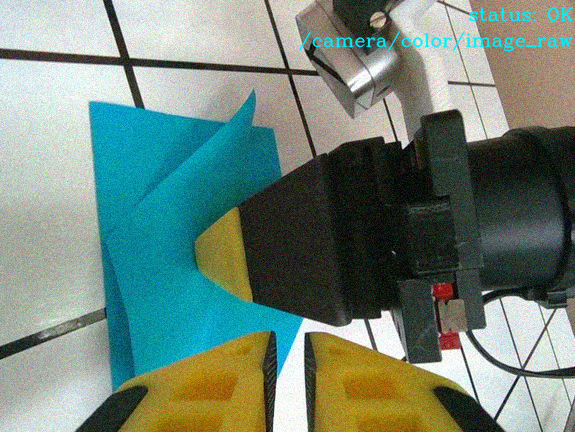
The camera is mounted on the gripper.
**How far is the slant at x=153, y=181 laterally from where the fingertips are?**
left: 2.3 in

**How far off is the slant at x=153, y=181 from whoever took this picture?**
6.0 in

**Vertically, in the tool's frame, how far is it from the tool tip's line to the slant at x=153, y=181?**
up: 0.7 in

